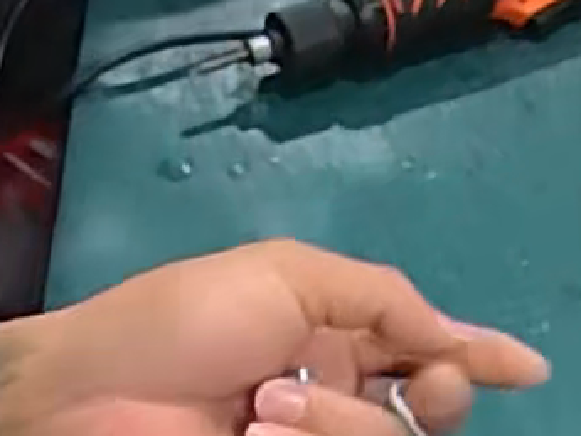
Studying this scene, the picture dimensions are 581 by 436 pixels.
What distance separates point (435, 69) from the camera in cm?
58.1

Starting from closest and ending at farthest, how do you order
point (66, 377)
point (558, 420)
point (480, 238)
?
point (66, 377)
point (558, 420)
point (480, 238)

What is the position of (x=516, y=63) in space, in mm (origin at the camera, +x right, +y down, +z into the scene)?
(112, -77, 588)

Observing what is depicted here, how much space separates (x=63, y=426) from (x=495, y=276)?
0.723 feet

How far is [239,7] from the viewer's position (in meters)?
0.603

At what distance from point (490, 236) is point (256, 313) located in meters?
0.182

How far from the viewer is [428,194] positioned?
52.6cm

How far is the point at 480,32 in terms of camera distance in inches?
23.21

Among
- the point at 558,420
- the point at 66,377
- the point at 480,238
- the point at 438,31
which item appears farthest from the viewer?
the point at 438,31

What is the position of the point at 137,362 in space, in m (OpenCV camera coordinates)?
(-0.042, 0.040, 0.338)

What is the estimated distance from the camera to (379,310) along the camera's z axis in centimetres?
36.3

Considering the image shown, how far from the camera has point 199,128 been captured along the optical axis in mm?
545

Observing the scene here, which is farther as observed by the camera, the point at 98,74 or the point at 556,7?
the point at 556,7

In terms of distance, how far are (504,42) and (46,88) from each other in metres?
0.346

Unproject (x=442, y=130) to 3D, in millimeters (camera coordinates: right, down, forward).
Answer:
(70, -40, 551)

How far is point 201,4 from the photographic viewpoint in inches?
23.57

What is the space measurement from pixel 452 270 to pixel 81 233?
0.499 ft

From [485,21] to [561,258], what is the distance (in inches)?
5.66

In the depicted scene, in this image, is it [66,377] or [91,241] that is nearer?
[66,377]

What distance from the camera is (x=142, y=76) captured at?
560 millimetres

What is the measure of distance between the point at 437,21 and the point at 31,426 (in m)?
0.323

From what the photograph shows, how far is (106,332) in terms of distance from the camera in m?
0.339

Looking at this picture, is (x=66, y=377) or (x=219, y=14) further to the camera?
(x=219, y=14)
